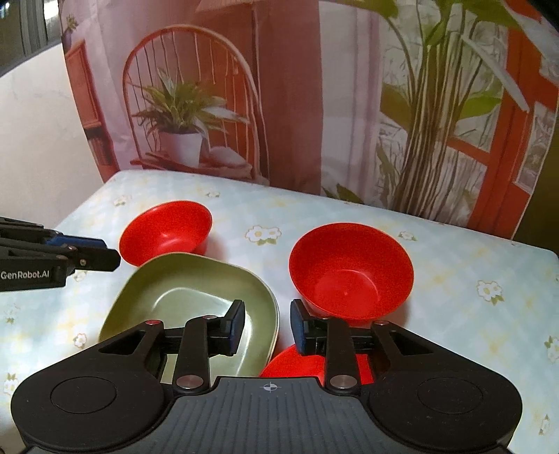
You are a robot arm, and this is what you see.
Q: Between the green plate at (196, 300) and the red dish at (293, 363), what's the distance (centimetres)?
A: 12.1 cm
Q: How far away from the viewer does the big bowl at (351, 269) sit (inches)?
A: 10.9 in
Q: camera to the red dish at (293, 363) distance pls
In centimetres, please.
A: 17.3 cm
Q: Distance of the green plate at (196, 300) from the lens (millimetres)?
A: 249 mm
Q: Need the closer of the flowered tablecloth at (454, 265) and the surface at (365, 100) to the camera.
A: the flowered tablecloth at (454, 265)
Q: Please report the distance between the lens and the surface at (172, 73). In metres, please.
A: 0.435 m
